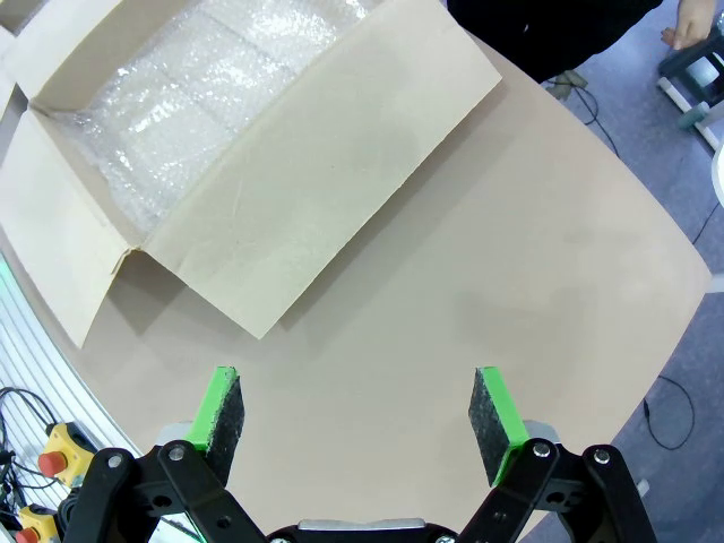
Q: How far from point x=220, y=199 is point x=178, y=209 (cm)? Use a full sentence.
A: The Euclidean distance from point x=178, y=209 to point x=220, y=199 measures 3.5 cm.
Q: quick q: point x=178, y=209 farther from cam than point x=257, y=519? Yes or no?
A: No.
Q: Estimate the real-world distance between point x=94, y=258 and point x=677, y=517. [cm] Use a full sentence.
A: The distance separating point x=94, y=258 and point x=677, y=517 is roughly 200.9 cm.
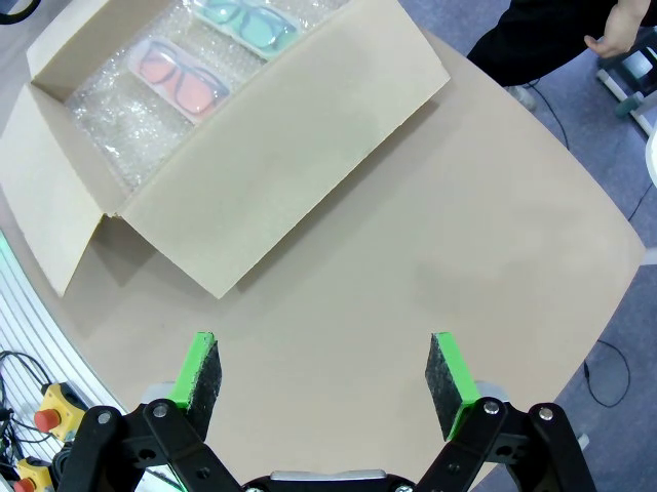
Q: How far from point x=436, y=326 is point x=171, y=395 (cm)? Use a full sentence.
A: The Euclidean distance from point x=171, y=395 to point x=436, y=326 measures 32.1 cm.
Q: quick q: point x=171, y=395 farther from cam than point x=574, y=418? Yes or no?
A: No.
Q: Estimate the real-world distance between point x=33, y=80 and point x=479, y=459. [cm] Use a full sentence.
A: The distance separating point x=33, y=80 and point x=479, y=459 is roughly 53.8 cm.
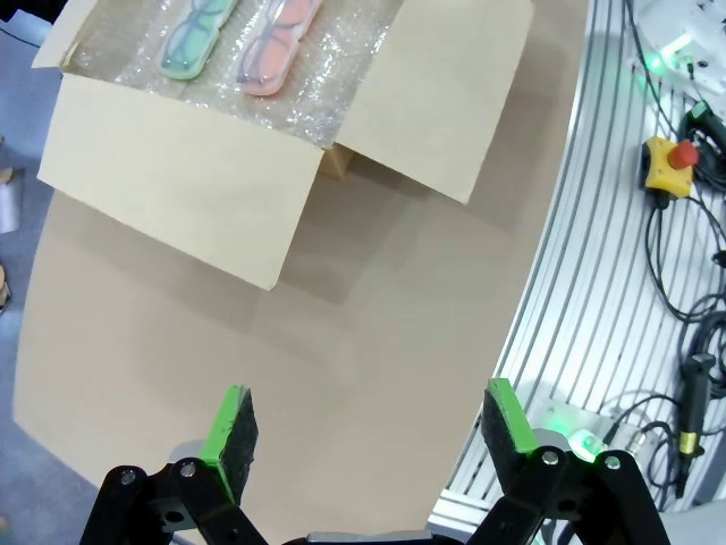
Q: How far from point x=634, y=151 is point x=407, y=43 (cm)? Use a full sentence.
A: The Euclidean distance from point x=407, y=43 to point x=634, y=151 measures 46.3 cm.
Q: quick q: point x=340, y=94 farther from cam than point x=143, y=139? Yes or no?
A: Yes.
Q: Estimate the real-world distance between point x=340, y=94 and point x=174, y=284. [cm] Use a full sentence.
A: The distance separating point x=340, y=94 and point x=174, y=284 is roughly 27.4 cm.
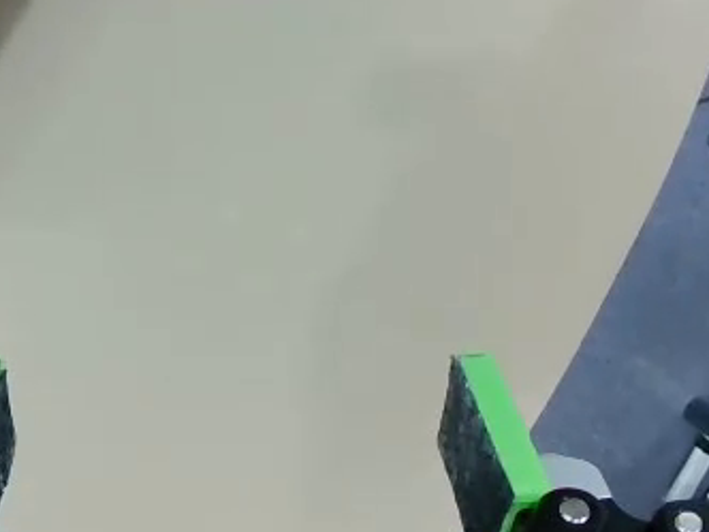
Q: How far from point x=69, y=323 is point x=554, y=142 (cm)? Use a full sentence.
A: The Euclidean distance from point x=554, y=142 to point x=69, y=323 measures 27.4 cm.
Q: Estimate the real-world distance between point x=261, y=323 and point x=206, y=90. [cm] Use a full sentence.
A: The distance separating point x=261, y=323 and point x=206, y=90 is roughly 12.3 cm.
